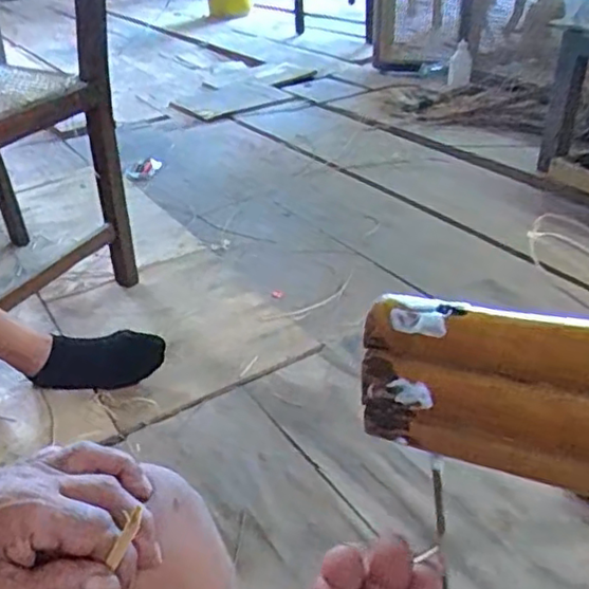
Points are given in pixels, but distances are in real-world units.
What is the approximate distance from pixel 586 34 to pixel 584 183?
37.8 centimetres

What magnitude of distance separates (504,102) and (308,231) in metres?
1.00

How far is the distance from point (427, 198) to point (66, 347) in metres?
1.03

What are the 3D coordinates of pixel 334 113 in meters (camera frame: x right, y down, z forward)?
(0.137, -0.658, 2.410)

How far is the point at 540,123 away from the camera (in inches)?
83.83

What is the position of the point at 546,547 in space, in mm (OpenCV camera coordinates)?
(312, 317, 877)

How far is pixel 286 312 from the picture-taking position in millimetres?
1314

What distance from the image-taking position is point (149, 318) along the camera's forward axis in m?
1.31

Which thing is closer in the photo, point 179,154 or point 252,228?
point 252,228

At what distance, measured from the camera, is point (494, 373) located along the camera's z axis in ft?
0.88

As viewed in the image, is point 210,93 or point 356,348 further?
point 210,93

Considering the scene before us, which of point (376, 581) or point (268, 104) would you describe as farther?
point (268, 104)

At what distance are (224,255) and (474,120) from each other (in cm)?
107.8

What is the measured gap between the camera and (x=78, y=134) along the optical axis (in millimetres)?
2154

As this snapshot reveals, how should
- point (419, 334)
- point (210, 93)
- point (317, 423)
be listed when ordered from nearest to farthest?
point (419, 334)
point (317, 423)
point (210, 93)

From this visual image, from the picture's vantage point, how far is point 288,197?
175.7cm

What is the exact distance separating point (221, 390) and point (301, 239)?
1.831ft

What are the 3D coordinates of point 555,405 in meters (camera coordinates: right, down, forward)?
(0.096, 0.041, 0.260)

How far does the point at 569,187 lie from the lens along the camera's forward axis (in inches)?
67.17

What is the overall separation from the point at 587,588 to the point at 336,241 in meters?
0.91

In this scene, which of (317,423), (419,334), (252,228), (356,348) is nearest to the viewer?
(419,334)

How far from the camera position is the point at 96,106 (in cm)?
116.2

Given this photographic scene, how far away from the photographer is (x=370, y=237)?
155.6cm
